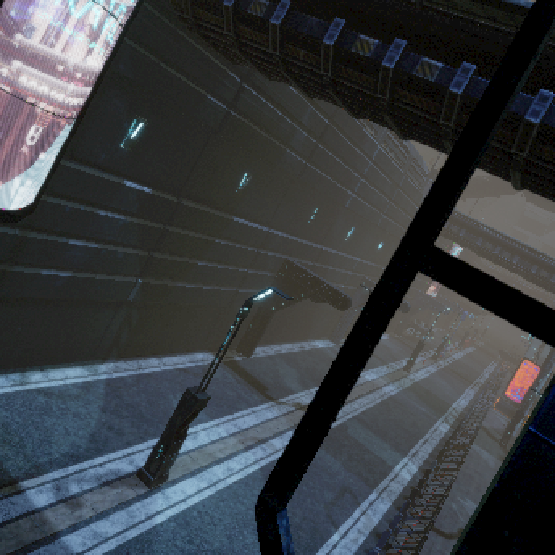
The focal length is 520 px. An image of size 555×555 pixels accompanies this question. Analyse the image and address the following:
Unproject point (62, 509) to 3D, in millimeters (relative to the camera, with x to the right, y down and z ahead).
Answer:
(-4303, 4581, 11283)

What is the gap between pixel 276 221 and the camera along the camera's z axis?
71.6ft

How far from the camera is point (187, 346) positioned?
2144 centimetres

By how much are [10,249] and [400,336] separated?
145ft

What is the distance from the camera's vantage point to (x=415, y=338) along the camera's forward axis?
183 ft

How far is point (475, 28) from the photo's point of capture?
801cm

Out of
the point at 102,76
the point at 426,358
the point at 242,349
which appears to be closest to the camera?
the point at 102,76

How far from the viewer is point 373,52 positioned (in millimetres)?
9047

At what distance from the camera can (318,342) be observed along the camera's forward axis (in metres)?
33.5

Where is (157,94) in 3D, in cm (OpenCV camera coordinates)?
(-307, -474, 1298)

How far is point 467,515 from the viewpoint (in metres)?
20.9

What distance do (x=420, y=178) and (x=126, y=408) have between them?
27.0m

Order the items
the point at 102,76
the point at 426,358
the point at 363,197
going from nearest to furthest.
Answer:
the point at 102,76 < the point at 363,197 < the point at 426,358

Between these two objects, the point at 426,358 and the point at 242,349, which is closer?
the point at 242,349

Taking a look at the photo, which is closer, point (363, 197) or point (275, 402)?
point (275, 402)

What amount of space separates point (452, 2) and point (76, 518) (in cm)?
1222

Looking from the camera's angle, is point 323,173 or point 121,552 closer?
point 121,552

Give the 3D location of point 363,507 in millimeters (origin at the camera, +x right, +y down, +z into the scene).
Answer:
(2836, 7287, 17460)

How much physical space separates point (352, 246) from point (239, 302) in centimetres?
1053

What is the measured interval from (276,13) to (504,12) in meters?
4.39

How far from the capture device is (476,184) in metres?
60.0

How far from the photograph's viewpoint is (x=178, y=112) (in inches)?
557

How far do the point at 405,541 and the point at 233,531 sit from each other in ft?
18.4
